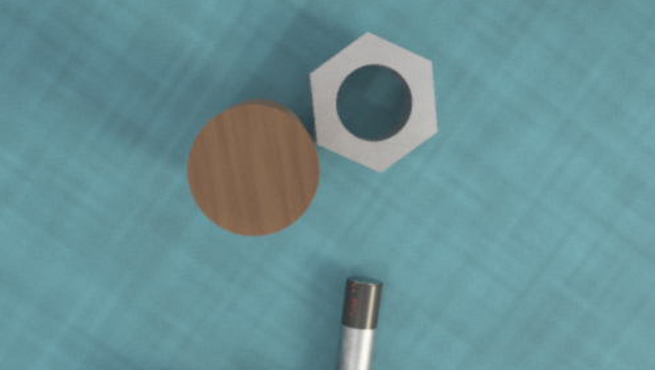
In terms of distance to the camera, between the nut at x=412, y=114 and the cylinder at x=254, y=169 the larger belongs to the nut.
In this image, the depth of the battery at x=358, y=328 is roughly 25.6 cm.
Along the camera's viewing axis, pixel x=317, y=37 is 25.7 cm out.
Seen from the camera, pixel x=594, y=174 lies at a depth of 26.5 cm.
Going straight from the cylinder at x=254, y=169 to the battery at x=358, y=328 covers 8.3 cm.
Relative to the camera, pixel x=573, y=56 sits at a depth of 26.1 cm.
